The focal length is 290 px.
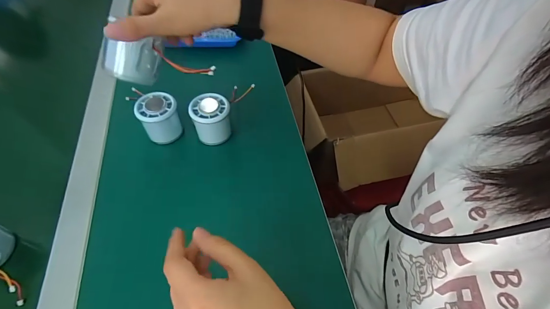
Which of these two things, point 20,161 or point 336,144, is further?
point 20,161

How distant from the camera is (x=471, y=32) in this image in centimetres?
24.5

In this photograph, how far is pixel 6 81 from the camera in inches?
56.91

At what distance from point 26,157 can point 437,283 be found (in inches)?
80.38

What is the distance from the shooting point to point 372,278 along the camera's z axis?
40.8 centimetres

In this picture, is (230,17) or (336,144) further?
(336,144)

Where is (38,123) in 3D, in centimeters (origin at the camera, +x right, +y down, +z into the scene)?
(-129.4, -16.8, 159.5)

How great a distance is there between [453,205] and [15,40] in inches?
74.39

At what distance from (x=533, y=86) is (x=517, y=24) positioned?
2.06 inches

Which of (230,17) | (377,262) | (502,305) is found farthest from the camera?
(377,262)

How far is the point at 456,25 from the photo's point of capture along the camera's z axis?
0.856 feet

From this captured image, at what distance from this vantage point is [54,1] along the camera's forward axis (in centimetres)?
136.7

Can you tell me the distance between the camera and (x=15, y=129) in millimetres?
1550

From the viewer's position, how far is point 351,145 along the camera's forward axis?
1.862 feet

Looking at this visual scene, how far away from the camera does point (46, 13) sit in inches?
54.59

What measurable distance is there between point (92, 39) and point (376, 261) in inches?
68.82

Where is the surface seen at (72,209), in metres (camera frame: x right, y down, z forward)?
(-0.234, 0.064, 0.336)

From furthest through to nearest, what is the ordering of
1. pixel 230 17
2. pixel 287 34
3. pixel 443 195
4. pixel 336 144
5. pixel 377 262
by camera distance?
pixel 336 144 → pixel 377 262 → pixel 287 34 → pixel 230 17 → pixel 443 195

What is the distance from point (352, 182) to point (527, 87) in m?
0.41

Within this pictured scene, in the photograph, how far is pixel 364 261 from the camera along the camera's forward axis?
0.43m

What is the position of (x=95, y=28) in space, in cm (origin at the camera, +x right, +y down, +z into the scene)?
(-92.9, -65.1, 150.8)

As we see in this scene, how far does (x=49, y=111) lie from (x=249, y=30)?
176.2cm

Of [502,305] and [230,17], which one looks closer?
[502,305]
